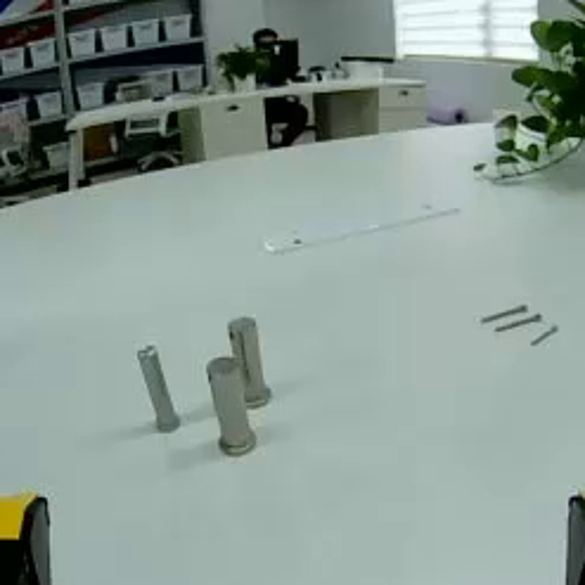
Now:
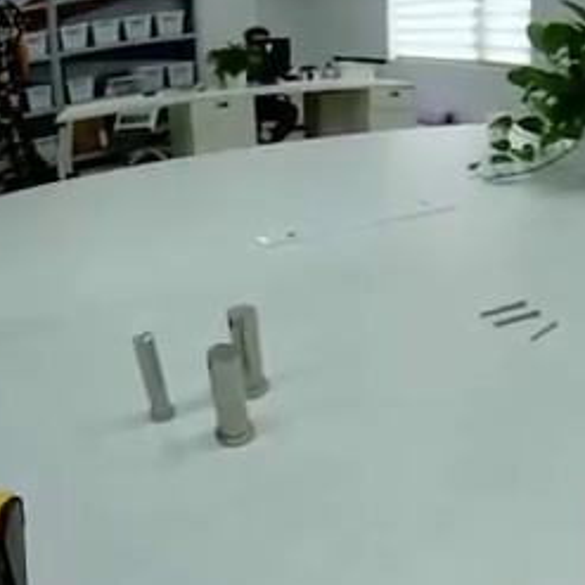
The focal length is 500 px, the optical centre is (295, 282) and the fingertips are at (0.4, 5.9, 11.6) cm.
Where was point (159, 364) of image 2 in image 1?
[163, 376]
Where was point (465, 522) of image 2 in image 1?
[460, 527]
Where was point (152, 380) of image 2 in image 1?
[157, 391]
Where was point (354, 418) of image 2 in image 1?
[354, 426]
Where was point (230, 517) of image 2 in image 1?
[233, 524]
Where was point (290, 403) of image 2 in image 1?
[292, 413]
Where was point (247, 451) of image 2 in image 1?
[250, 460]
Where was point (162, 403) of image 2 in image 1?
[167, 414]
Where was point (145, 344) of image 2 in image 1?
[149, 358]
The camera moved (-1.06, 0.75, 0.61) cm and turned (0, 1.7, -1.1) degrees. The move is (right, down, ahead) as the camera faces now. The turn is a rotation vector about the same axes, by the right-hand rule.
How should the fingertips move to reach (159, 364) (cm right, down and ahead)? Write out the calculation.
Match in image 1: (163, 376)
Lens distortion: small
Corrected for the turn = (163, 376) rotated by (0, -1.7, 1.1) degrees = (145, 374)
Parallax in x = 145 - 159 = -14 px
Pixels from centre = 145 - 295 = -150 px
Depth = (focal length * move right - pixels from centre * move ahead) / parallax = (500 * (-1.06) - (-150) * 0.61) / (-14) = (-530 - (-91.5)) / (-14) = -438.5 / (-14) = 31.3 cm
Right of the camera ≈ -8.8 cm
Down from the camera ≈ 5.3 cm
From the fingertips = (right, down, depth) - fingertips = (-8.8, 5.3, 31.3) - (0.4, 5.9, 11.6) = (-9.2, -0.6, 19.7) cm
Between the fingers? no
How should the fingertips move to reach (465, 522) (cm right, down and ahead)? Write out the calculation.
Match in image 1: (460, 527)
Lens distortion: large, but it has little effect on this depth
Corrected for the turn = (460, 527) rotated by (0, -1.7, 1.1) degrees = (439, 528)
Parallax in x = 439 - 465 = -26 px
Pixels from centre = 439 - 295 = 144 px
Depth = (focal length * move right - pixels from centre * move ahead) / parallax = (500 * (-1.06) - 144 * 0.61) / (-26) = (-530 - 87.84) / (-26) = -617.84 / (-26) = 23.8 cm
Right of the camera ≈ 9.2 cm
Down from the camera ≈ 13.0 cm
From the fingertips = (right, down, depth) - fingertips = (9.2, 13.0, 23.8) - (0.4, 5.9, 11.6) = (8.8, 7.1, 12.2) cm
Between the fingers? no
